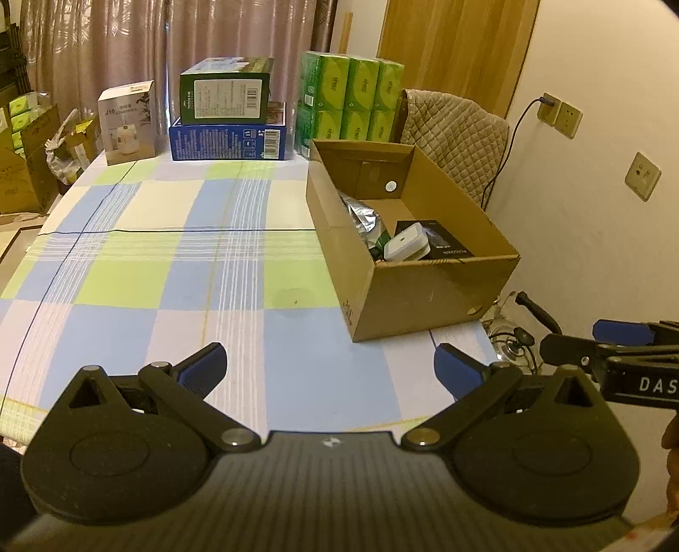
Question: is the point at (416,408) behind the point at (141,246) depth-wise
Answer yes or no.
Answer: no

Question: Less than 30 centimetres from the camera: is that where the point at (130,256) is? Answer yes or no.
Answer: no

Question: From the camera, how far is the point at (205,198)? In cm, please.
Answer: roughly 55.2 centimetres

Question: Which has the lower depth value, the point at (104,130) or the point at (166,322)?
Answer: the point at (166,322)

Question: How far off is the point at (443,77) from whoever took this picture? In cm, please.
Answer: roughly 75.2 centimetres

Question: Distance of the point at (130,256) relative to the point at (205,198)? In cm, please.
Answer: roughly 18.7 centimetres

